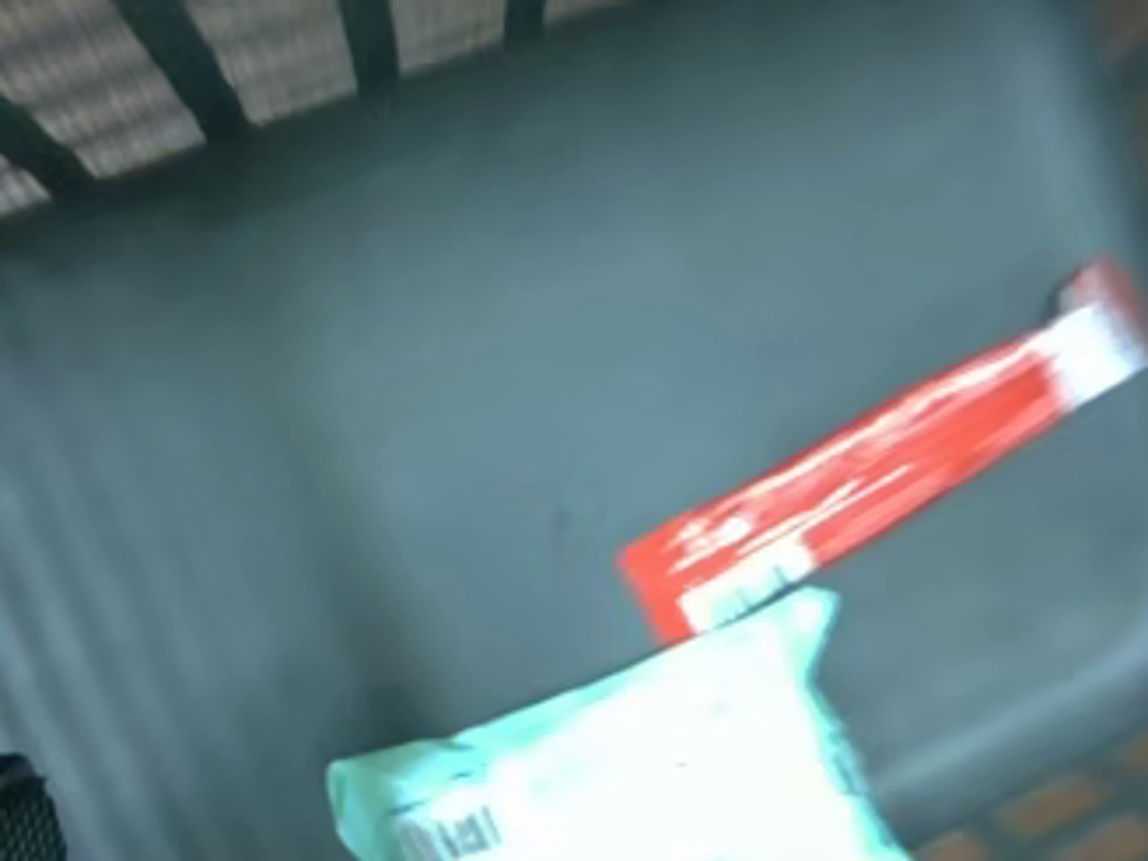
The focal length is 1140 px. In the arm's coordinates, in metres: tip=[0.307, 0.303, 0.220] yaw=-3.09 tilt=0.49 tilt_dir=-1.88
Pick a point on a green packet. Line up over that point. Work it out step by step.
Green packet: at (621, 834)
Where the gripper would land: (479, 544)
Offset right in the picture ≈ 0.038 m
Offset up in the picture ≈ -0.076 m
Picture right, in the arm's axes = (cos(yaw), sin(yaw)) = (cos(-3.09), sin(-3.09)) = (-0.999, -0.052)
Picture up, in the arm's axes = (-sin(yaw), cos(yaw)) = (0.052, -0.999)
Move = offset right × picture right + offset up × picture up = 0.038 × (-0.999, -0.052) + (-0.076) × (0.052, -0.999) = (-0.042, 0.074) m
New position = tip + move = (0.307, 0.303) + (-0.042, 0.074) = (0.265, 0.377) m
Length of the move = √((-0.042)² + 0.074²) = 0.085 m
Lined up before moving (within 0.02 m)? 0.085 ≥ 0.02, so no
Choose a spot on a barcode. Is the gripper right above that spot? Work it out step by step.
Barcode: at (442, 838)
Where the gripper would land: (479, 544)
Offset right in the picture ≈ -0.009 m
Offset up in the picture ≈ -0.076 m
Picture right, in the arm's axes = (cos(yaw), sin(yaw)) = (cos(-3.09), sin(-3.09)) = (-0.999, -0.052)
Picture up, in the arm's axes = (-sin(yaw), cos(yaw)) = (0.052, -0.999)
Move = offset right × picture right + offset up × picture up = -0.009 × (-0.999, -0.052) + (-0.076) × (0.052, -0.999) = (0.005, 0.076) m
New position = tip + move = (0.307, 0.303) + (0.005, 0.076) = (0.312, 0.379) m
Length of the move = √(0.005² + 0.076²) = 0.076 m
Lined up (within 0.02 m)? 0.076 ≥ 0.02, so no
